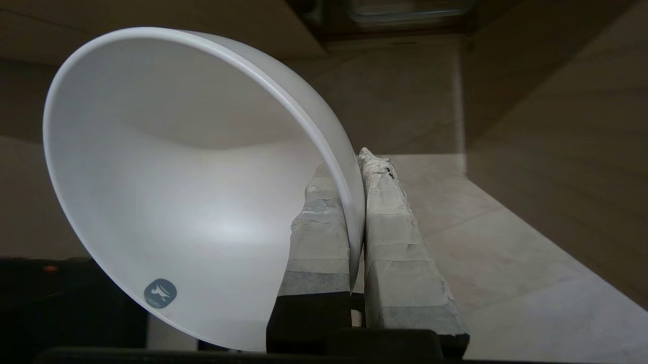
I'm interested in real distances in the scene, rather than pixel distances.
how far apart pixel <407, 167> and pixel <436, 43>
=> Approximately 39.8 cm
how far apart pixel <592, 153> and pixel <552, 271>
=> Approximately 91.7 cm
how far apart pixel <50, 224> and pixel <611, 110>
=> Approximately 139.7 cm
